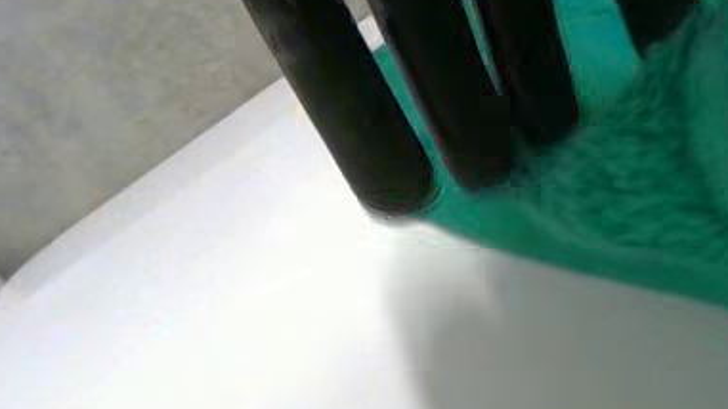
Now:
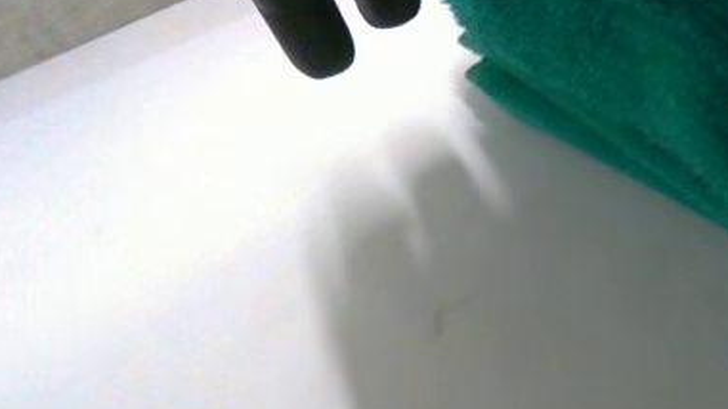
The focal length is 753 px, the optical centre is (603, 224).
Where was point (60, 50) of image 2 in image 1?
[265, 84]
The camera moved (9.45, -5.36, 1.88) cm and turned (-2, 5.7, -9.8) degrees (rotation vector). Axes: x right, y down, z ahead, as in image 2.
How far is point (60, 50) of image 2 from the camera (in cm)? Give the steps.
Same point in image 1: (265, 84)
Lens distortion: too large to triangulate
Depth by eye ≈ 54.2 cm
